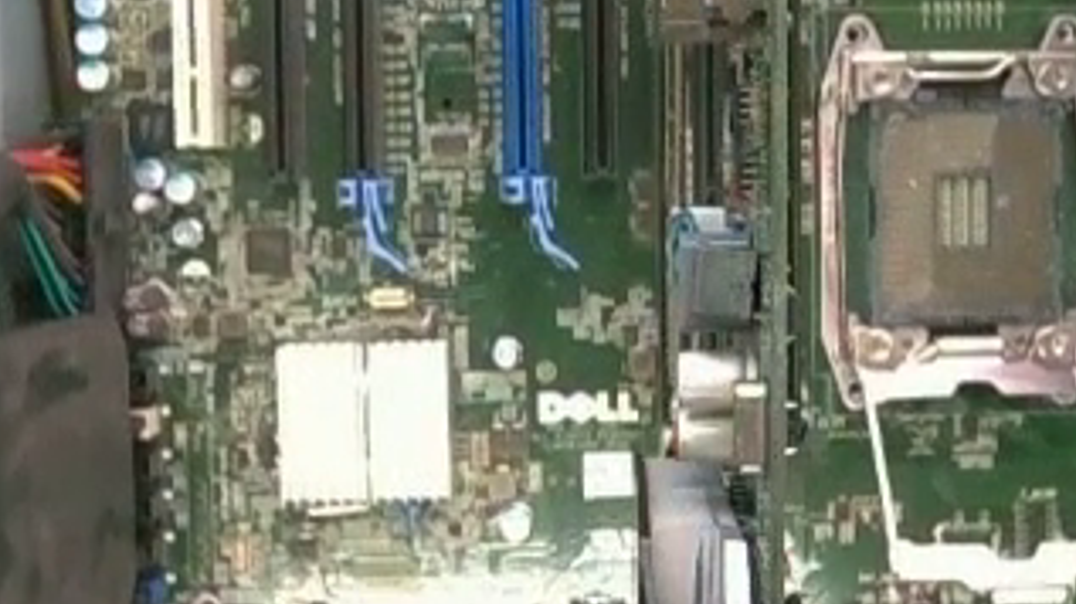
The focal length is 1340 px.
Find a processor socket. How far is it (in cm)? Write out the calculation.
Position in the image: (965, 262)
Opposite edges: (961, 53), (968, 386)
Size in the image = √((968 - 961)² + (386 - 53)²) = 333 px
Physical size ≈ 8.6 cm
Depth = focal length · physical size / size in the image = 1340 · 8.6 / 333 = 34.6 cm
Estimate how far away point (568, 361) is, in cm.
35.2
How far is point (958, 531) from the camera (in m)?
0.36
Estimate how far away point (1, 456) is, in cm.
26.0
